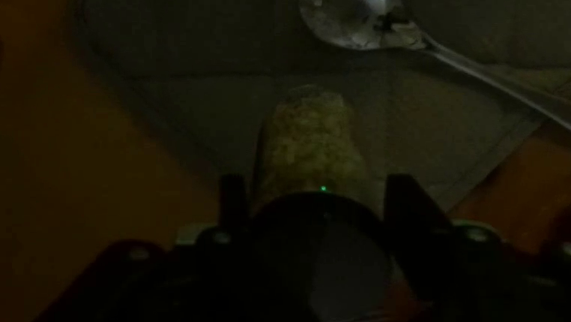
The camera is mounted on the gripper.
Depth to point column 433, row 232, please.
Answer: 139 mm
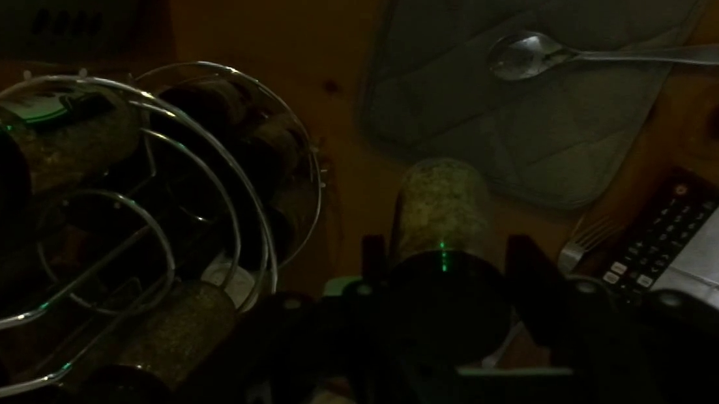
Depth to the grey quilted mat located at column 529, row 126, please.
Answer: 376 mm
